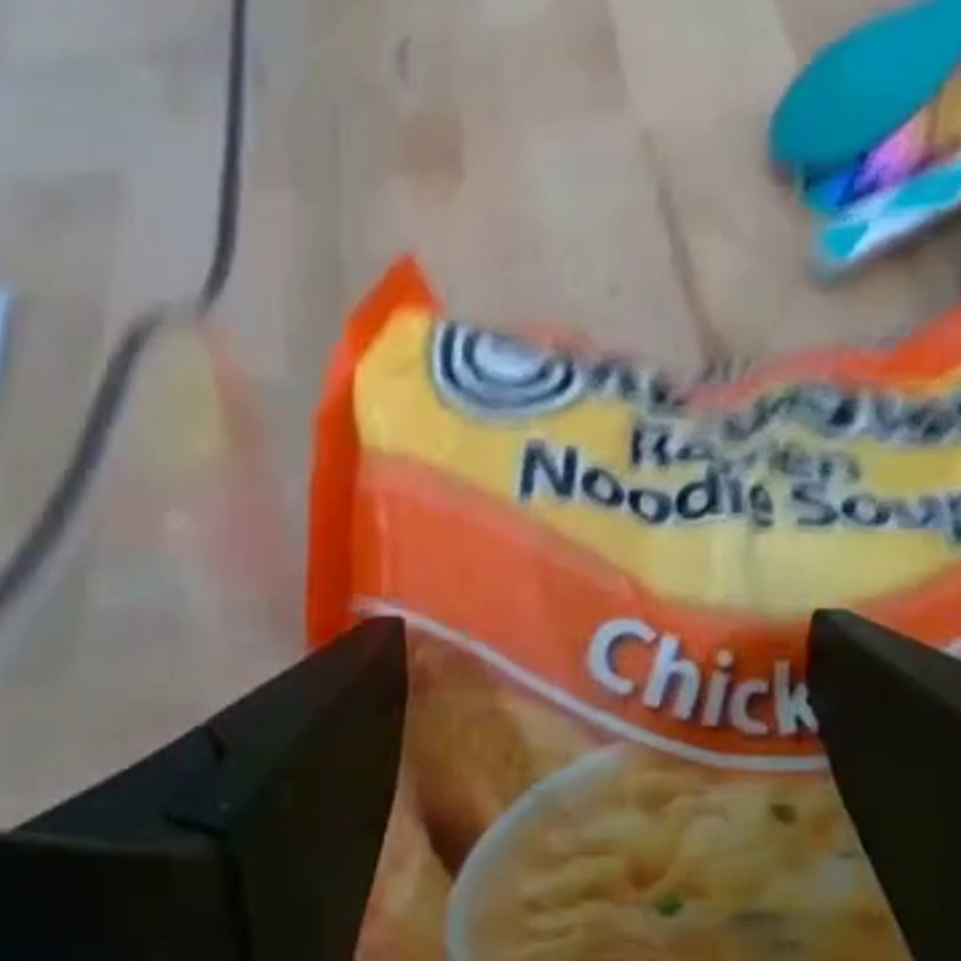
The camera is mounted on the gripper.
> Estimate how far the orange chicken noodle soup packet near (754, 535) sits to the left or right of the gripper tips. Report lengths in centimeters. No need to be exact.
I'd say 2 centimeters right.
